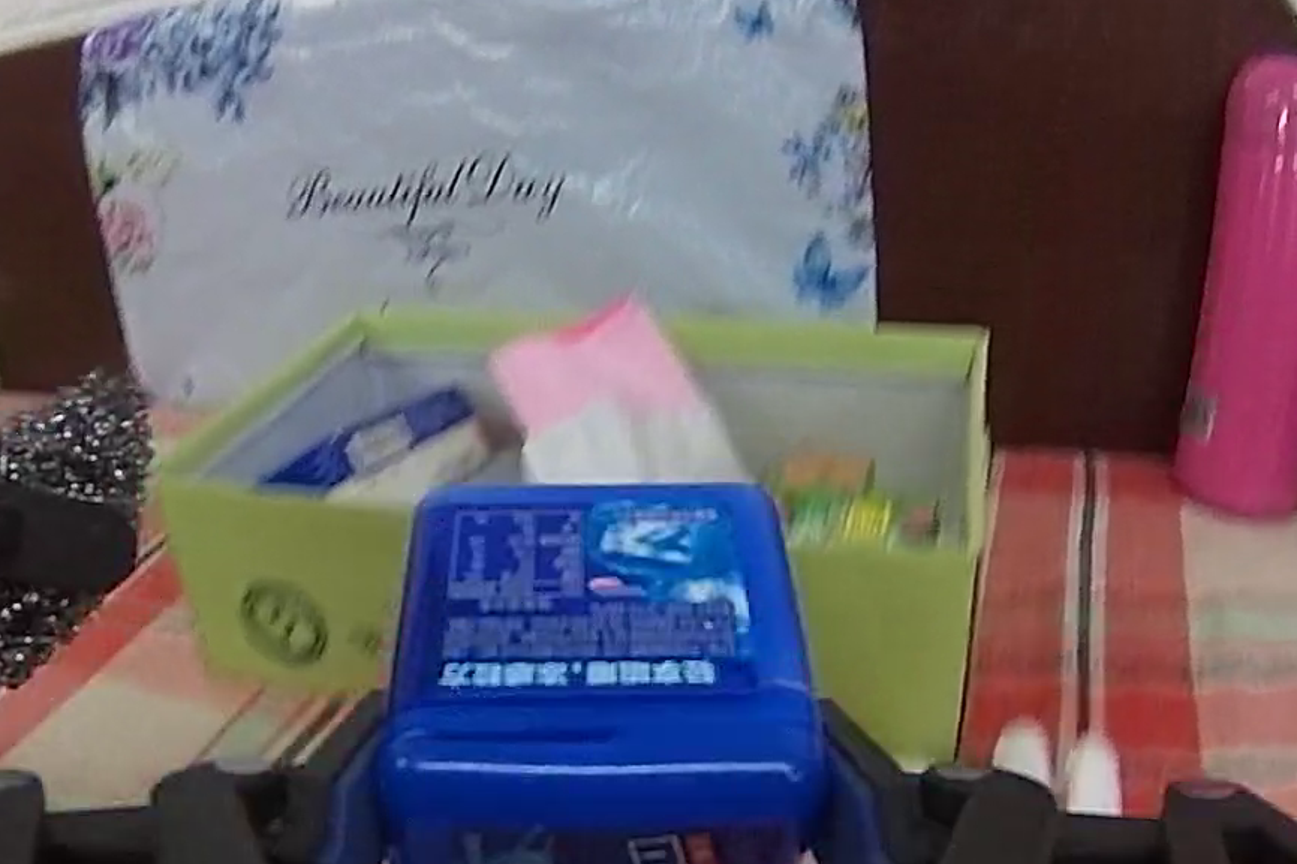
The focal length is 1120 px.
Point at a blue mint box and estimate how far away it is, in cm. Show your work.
Position in the image: (602, 720)
Opposite edges: (382, 729), (825, 729)
Span in pixels = 825 - 382 = 443 px
True span ≈ 4.9 cm
Distance = focal length * true span / span in pixels = 1120 * 4.9 / 443 = 12.4 cm
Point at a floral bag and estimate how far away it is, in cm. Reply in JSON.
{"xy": [475, 181], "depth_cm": 57.9}
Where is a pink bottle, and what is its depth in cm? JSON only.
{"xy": [1276, 294], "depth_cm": 40.0}
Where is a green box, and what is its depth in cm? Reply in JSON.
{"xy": [869, 632], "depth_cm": 30.3}
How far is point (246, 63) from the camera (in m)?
0.60
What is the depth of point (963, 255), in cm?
50.8
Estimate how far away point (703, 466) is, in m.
0.42
